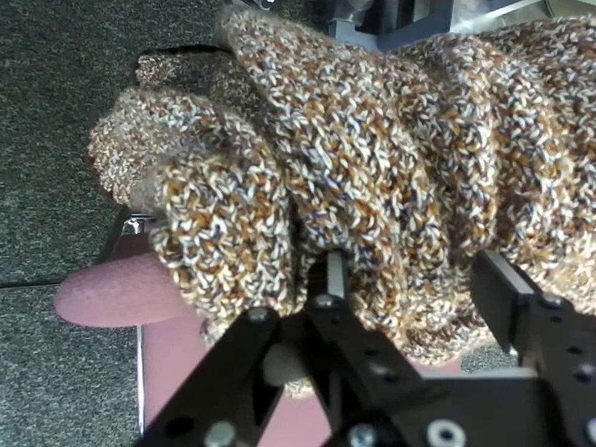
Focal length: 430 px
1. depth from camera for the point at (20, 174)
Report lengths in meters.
Approximately 0.815 meters.
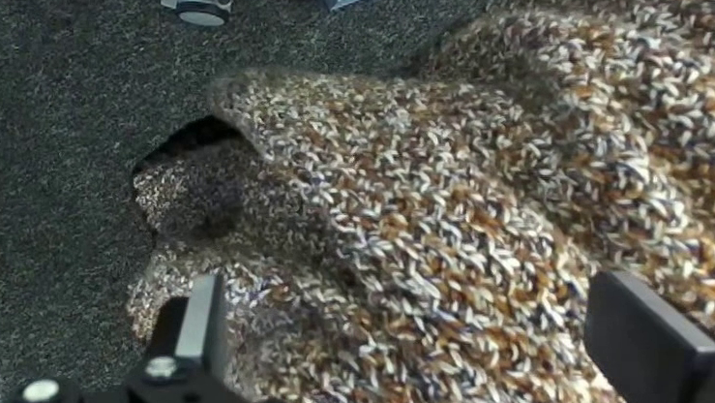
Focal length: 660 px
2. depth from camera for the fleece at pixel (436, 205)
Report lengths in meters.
Approximately 0.190 meters.
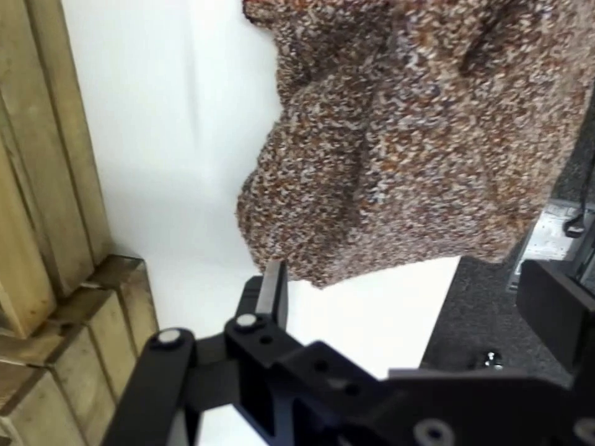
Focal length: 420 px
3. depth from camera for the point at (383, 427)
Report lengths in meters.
Approximately 0.071 meters.
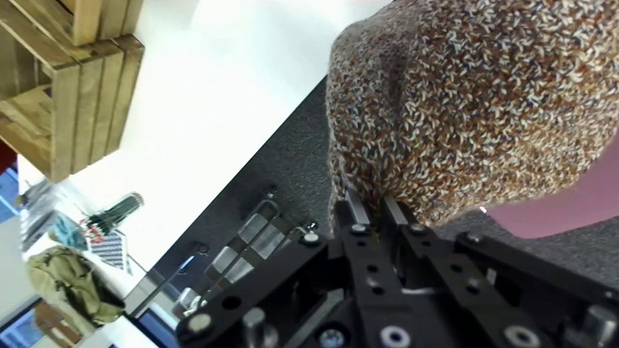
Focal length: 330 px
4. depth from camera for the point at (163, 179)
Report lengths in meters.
Approximately 1.018 meters.
